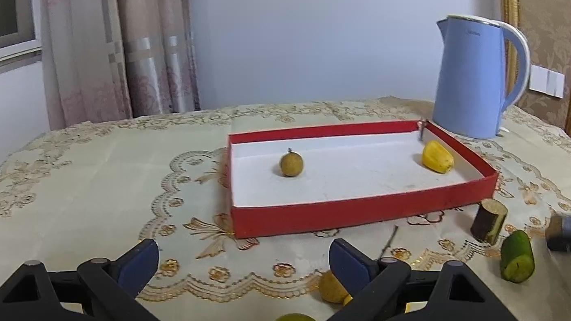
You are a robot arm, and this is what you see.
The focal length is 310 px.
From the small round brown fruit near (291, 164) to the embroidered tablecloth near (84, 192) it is 273 mm.
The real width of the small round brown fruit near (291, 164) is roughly 30 mm.
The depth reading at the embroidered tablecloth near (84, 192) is 370 mm.
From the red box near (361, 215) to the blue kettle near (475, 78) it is 412 mm.
